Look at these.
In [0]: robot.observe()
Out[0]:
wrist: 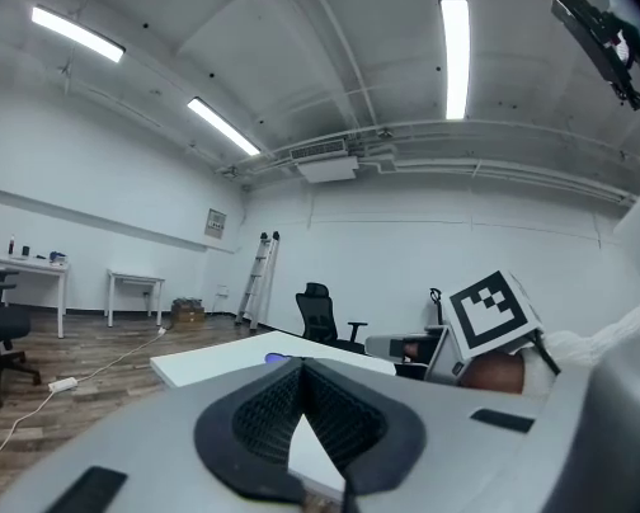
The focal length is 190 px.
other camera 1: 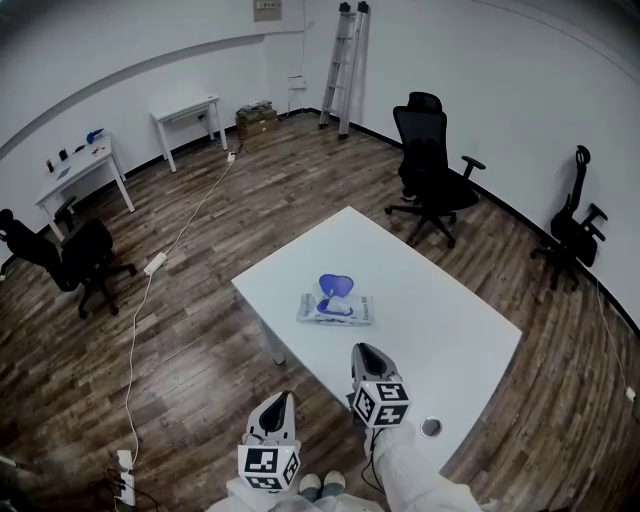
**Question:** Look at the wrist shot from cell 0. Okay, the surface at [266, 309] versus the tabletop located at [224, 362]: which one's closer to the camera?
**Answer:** Closer: the tabletop located at [224, 362]

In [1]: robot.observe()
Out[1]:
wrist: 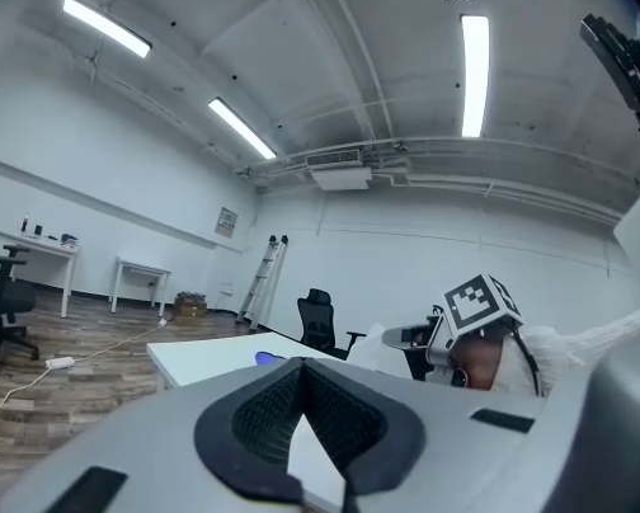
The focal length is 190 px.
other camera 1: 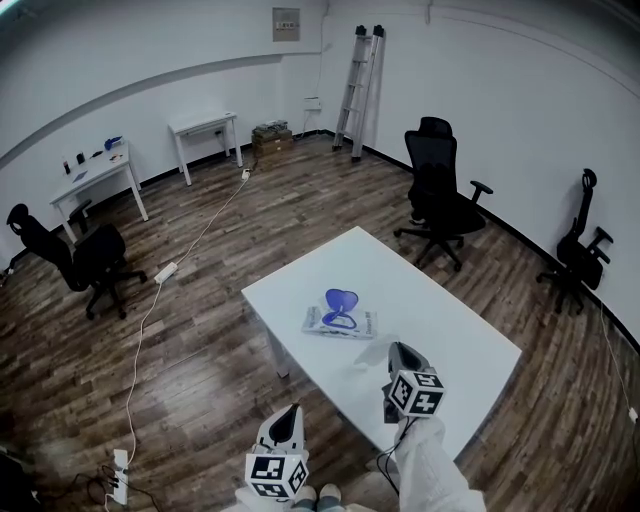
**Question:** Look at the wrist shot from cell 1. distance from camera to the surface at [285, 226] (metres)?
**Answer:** About 3.78 m.

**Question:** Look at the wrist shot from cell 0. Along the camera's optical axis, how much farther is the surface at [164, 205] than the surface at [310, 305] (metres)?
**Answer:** 0.39 m.

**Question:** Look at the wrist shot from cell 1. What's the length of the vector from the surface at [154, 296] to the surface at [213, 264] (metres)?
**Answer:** Around 1.29 m, point to point.

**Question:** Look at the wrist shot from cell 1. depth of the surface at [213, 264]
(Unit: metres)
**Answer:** The surface at [213, 264] sits about 3.48 m away.

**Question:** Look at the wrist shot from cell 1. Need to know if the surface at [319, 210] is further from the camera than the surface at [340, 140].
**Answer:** yep

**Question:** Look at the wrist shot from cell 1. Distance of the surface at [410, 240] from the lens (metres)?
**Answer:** It's 2.73 m away.

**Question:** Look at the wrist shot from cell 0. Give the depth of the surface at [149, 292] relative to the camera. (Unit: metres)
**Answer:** 2.41 m.

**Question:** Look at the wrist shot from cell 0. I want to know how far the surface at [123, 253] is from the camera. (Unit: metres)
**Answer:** Its depth is about 2.02 m.

